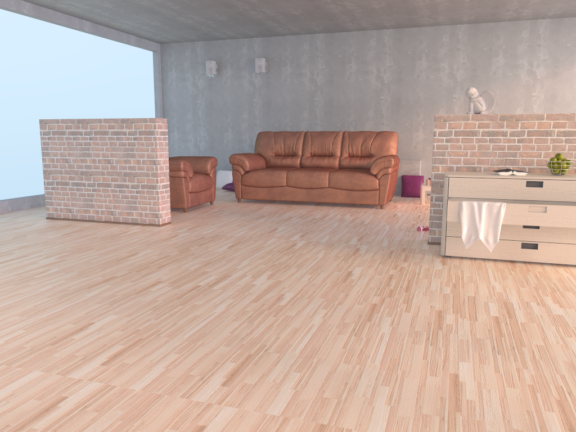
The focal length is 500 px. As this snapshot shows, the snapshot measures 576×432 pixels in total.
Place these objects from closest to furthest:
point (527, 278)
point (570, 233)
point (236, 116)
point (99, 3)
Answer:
point (527, 278)
point (570, 233)
point (99, 3)
point (236, 116)

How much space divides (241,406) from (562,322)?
1660mm

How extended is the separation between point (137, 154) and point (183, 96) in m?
4.07

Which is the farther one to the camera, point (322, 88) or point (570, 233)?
point (322, 88)

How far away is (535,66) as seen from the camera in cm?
692

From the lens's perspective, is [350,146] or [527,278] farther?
[350,146]

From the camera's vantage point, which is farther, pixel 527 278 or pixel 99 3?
pixel 99 3

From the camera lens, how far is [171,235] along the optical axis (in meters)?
4.48

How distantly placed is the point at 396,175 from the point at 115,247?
399cm

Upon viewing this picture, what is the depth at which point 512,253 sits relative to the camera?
353 cm

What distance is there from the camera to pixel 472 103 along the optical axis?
394cm

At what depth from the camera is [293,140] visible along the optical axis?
23.4 ft

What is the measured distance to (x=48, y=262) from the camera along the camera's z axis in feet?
11.5

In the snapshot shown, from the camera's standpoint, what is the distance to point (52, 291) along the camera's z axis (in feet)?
9.41

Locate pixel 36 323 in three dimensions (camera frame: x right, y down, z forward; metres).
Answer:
(-1.20, 0.51, 2.38)

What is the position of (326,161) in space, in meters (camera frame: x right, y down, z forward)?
(0.53, -0.75, 6.87)

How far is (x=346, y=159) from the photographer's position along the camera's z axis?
681 centimetres

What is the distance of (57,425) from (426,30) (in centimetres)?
720

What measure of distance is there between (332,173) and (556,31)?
12.1ft

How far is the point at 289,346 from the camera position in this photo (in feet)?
6.97

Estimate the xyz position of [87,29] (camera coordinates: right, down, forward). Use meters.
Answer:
(-2.80, -2.60, 6.97)

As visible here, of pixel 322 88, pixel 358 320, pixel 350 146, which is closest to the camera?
pixel 358 320

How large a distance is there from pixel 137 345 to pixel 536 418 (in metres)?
1.54
